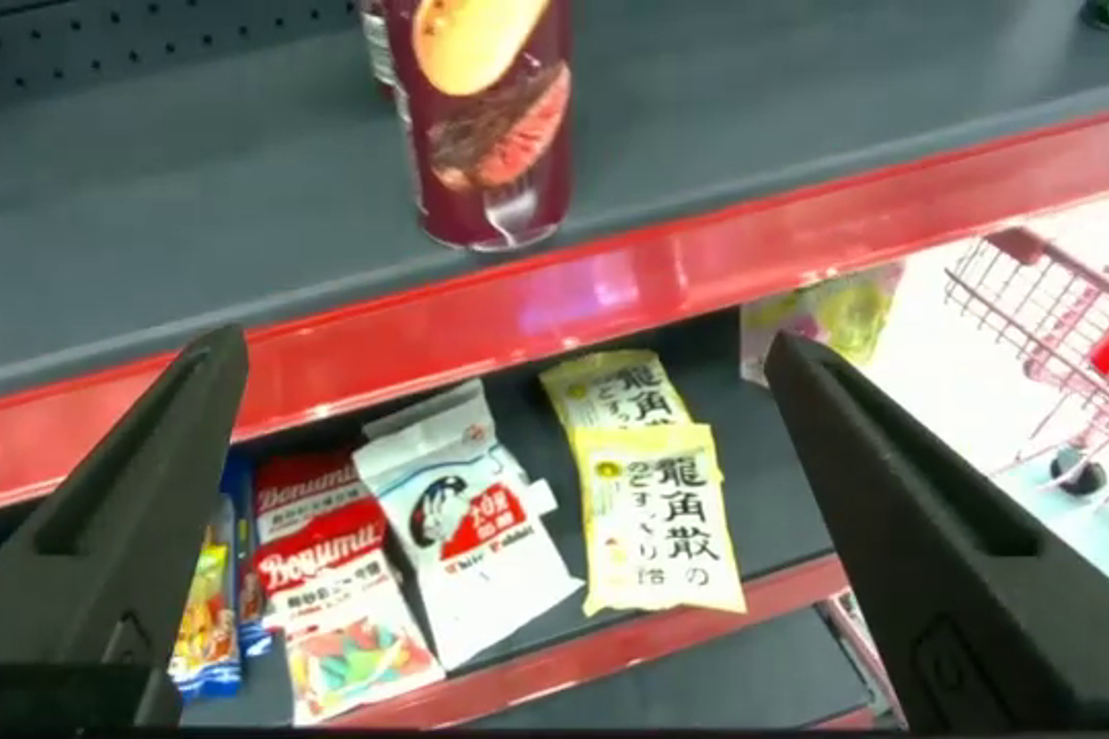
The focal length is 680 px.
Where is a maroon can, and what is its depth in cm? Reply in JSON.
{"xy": [483, 50], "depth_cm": 20.7}
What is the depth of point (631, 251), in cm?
26.6
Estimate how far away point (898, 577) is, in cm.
9.1
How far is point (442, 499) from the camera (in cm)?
62.0
